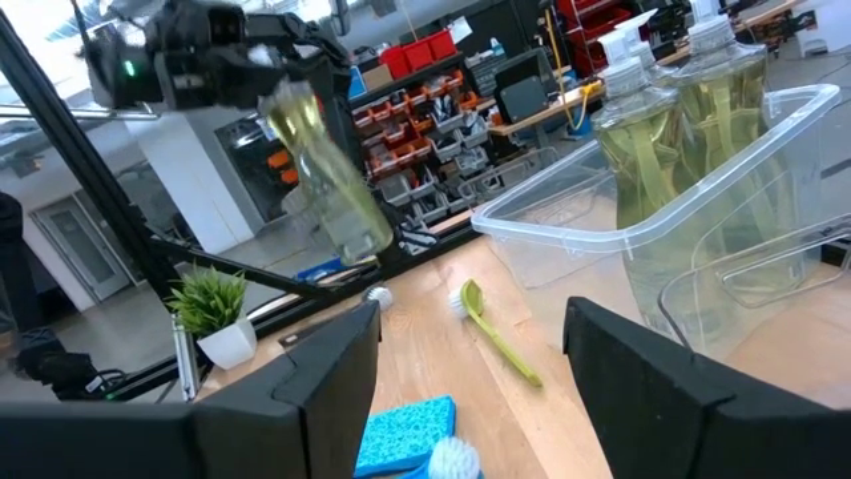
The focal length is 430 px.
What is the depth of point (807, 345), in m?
0.300
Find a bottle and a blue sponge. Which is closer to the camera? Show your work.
Bottle: at (341, 201), depth ≈ 43.5 cm
Blue sponge: at (403, 433), depth ≈ 37.3 cm
Compare the depths: 37.3 < 43.5
Answer: blue sponge
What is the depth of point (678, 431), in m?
0.064
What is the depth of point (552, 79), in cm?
247.1
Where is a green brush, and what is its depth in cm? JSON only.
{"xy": [466, 298], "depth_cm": 51.5}
